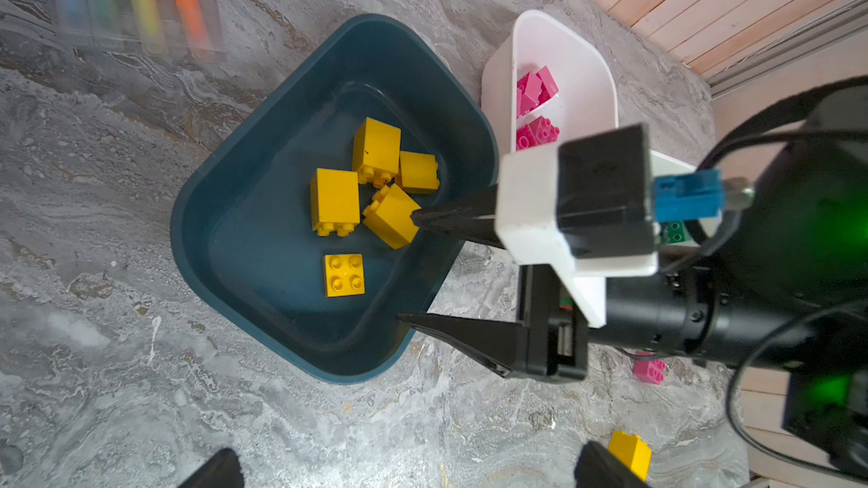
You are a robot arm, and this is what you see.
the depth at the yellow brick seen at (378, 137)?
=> 28.5 cm
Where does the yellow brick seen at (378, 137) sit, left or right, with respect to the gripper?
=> left
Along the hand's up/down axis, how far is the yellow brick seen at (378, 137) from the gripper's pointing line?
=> up 5.1 cm
